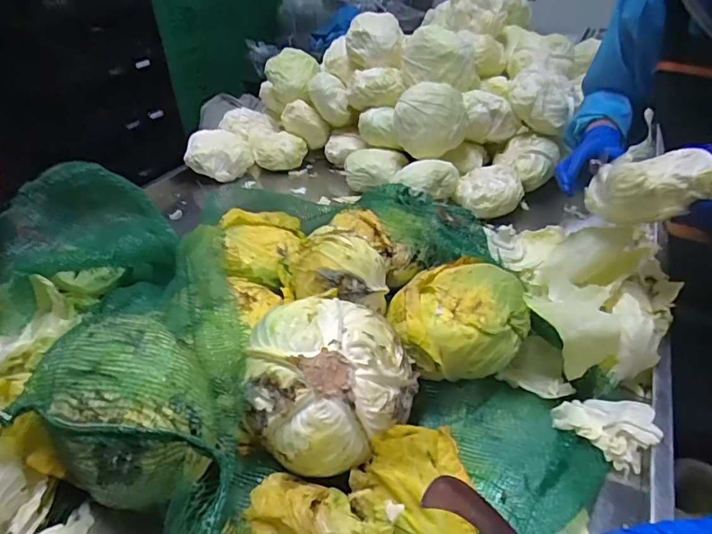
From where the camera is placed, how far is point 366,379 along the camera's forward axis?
20.80 inches

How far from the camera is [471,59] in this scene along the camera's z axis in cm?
118.5

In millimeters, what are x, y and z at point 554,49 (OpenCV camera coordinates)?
(492, -539, 1232)

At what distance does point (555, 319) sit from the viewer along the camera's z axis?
1.965 feet

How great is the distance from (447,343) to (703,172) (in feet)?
1.306

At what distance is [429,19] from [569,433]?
150.6cm

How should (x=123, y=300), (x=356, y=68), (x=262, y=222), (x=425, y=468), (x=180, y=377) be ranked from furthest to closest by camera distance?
(x=356, y=68) → (x=262, y=222) → (x=123, y=300) → (x=425, y=468) → (x=180, y=377)

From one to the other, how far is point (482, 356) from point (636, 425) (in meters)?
0.185

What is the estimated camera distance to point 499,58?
1.280 m

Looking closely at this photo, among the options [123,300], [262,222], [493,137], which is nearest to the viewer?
[123,300]

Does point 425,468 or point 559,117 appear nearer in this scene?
point 425,468

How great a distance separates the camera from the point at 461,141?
3.814 ft

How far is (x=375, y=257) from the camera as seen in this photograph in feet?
2.209

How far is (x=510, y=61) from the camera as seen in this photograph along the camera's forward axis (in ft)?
4.262

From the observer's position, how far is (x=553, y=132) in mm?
1118

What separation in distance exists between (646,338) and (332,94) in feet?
3.221

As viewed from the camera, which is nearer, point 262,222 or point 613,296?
point 613,296

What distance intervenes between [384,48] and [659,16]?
0.690 meters

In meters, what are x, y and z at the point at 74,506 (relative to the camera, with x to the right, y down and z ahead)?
(-0.310, 0.264, 0.548)

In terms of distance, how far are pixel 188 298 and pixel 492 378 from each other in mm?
416

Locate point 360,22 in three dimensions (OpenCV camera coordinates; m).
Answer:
(0.012, -0.618, 1.255)

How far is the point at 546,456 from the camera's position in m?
0.564

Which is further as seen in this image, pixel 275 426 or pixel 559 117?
pixel 559 117
